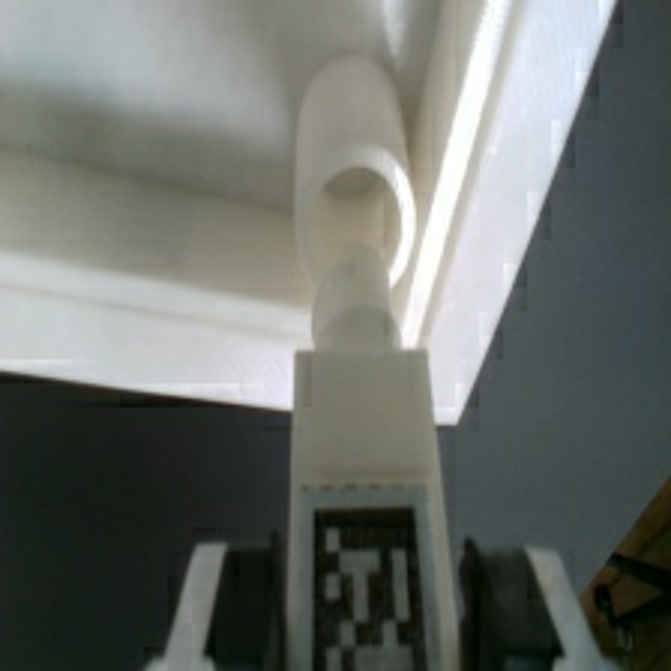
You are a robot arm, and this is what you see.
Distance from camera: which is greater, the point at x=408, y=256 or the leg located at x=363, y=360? The point at x=408, y=256.
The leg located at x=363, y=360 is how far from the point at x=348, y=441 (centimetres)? 1.0 centimetres.
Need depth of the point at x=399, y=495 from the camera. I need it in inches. 3.0 inches.
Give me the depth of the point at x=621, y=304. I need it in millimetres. 190 millimetres.
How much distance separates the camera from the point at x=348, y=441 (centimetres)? 8.1 centimetres.
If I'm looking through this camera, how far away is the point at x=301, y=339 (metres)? 0.146 metres.
